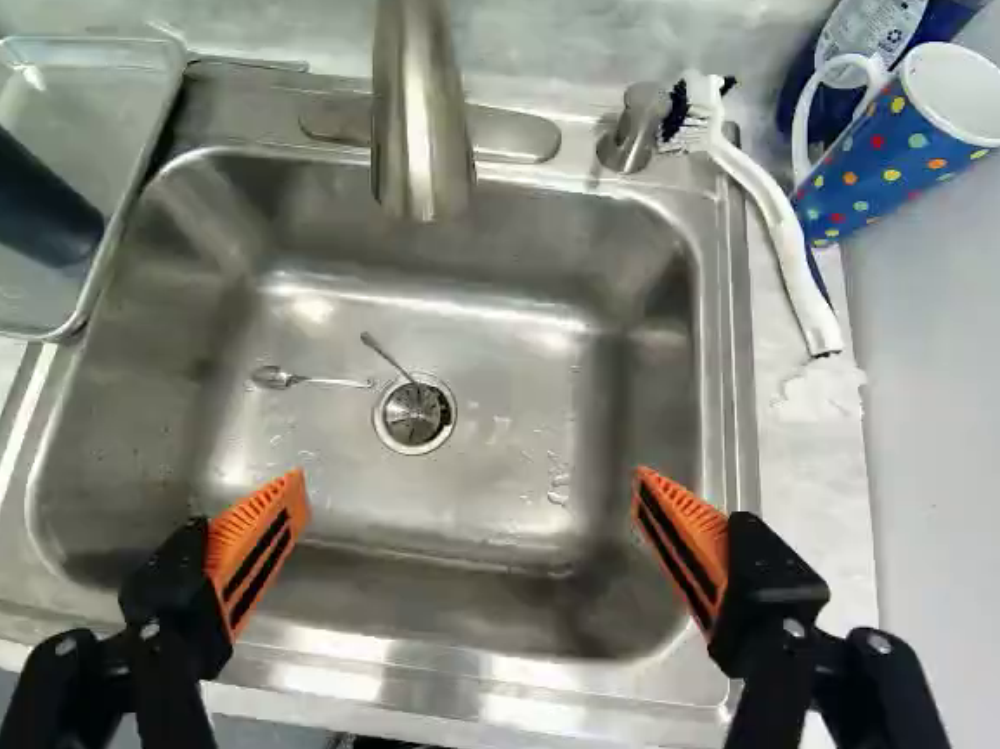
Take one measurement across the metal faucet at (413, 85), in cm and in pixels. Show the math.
Real span ≈ 4.0 cm
Opposite edges: (373, 85), (461, 85)
Span in the image = 461 - 373 = 88 px
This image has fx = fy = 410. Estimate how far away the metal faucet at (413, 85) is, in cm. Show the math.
Distance = focal length · real span / span in the image = 410 · 4.0 / 88 = 18.6 cm
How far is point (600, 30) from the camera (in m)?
0.374
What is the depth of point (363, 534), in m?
0.513
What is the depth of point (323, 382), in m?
0.565
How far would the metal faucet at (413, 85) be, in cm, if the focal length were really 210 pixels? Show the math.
Distance = focal length · real span / span in the image = 210 · 4.0 / 88 = 9.5 cm
